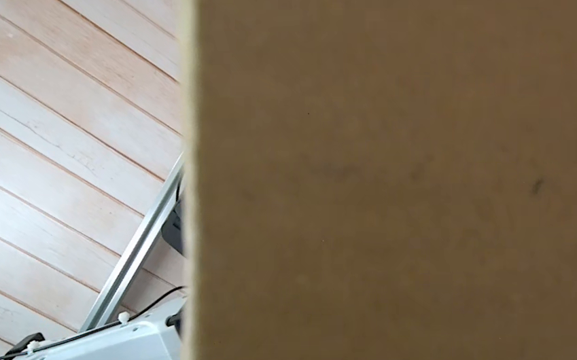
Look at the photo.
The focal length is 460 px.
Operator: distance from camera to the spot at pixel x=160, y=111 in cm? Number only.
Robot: 80.7
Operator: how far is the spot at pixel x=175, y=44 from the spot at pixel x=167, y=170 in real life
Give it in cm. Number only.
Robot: 18.4
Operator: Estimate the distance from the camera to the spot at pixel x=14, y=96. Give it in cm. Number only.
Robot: 82.6
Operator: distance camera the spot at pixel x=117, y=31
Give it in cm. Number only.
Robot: 80.5
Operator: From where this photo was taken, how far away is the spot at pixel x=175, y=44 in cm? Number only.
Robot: 79.8
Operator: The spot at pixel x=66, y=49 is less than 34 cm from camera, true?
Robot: No
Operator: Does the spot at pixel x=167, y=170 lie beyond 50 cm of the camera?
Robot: Yes
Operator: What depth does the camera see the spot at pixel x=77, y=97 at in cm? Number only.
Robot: 81.8
